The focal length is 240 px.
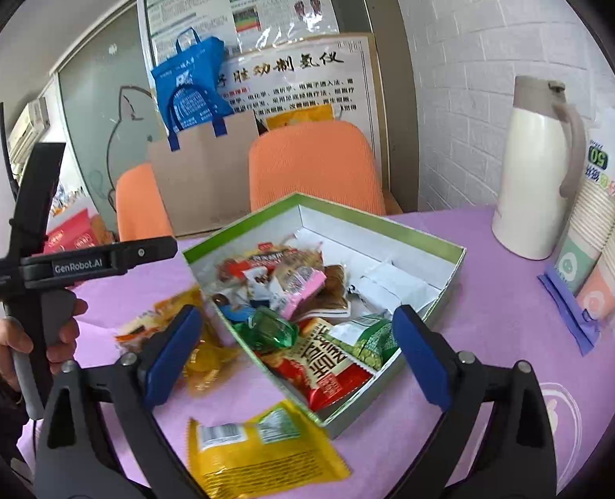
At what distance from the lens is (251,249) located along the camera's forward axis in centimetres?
37.0

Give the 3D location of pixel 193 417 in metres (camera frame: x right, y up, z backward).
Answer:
(-0.108, -0.167, -0.174)

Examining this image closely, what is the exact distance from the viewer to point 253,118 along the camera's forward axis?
0.665 meters

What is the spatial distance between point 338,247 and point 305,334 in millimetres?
184

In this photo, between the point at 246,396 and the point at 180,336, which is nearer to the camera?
the point at 180,336

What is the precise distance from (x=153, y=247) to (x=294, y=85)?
2.889ft

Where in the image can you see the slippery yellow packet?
(263, 453)

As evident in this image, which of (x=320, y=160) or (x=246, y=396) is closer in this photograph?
(x=246, y=396)

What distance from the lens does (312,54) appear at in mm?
683

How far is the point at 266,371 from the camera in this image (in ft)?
0.477

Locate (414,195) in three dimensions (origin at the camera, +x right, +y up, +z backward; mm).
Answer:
(495, 244, -1018)

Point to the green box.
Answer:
[440,303]

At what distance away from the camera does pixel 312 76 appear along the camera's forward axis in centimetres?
74.2

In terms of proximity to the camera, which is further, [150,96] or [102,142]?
[102,142]

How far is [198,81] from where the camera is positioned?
63.0 centimetres

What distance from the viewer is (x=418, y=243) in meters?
0.252

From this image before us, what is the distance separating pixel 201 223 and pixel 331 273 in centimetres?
71.1

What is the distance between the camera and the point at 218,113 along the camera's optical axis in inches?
27.53

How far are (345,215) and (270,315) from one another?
0.599 feet
